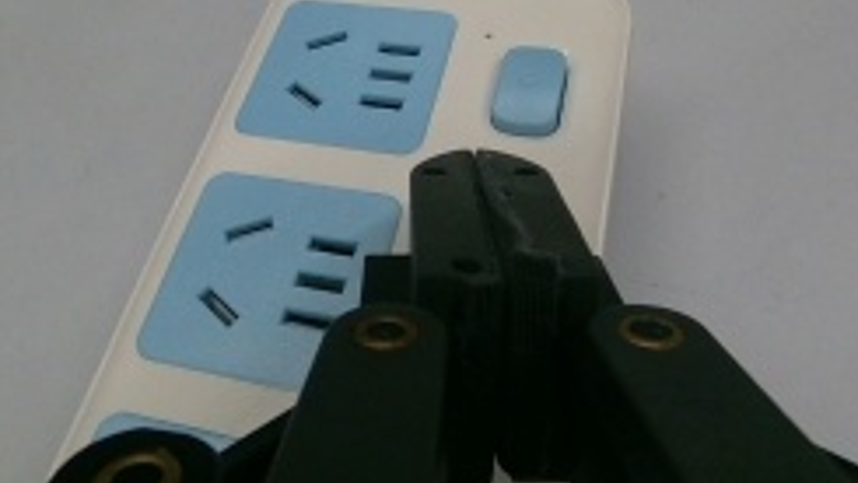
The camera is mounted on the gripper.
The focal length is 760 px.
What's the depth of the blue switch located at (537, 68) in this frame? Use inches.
Roughly 5.1 in from the viewpoint.
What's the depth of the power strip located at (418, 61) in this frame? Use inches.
Roughly 5.4 in from the viewpoint.
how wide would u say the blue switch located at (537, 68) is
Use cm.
Maybe 1.1 cm.
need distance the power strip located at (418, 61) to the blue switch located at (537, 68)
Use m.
About 0.021 m apart.
